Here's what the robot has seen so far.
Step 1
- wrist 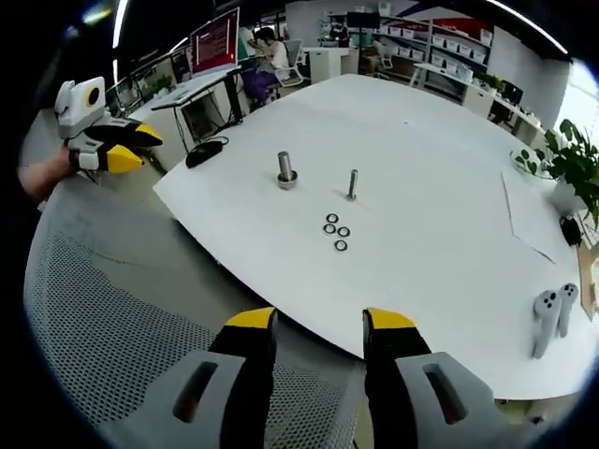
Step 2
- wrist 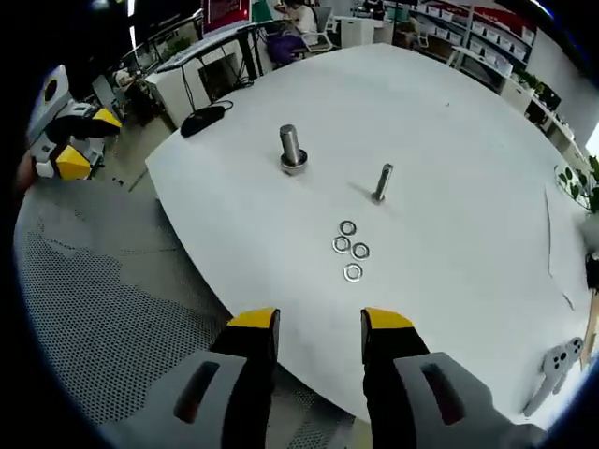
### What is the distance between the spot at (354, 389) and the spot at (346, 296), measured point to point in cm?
9.8 cm

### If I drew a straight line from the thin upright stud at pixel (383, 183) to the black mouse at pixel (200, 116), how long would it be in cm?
39.0 cm

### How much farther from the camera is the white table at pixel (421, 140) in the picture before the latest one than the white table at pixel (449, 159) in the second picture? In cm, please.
18.2 cm

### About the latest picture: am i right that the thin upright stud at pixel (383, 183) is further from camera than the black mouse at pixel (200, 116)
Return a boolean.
false

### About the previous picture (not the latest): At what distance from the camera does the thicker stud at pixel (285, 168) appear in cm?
31.8 cm

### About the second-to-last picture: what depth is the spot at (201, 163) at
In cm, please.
43.2 cm

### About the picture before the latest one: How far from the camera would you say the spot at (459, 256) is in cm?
24.2 cm

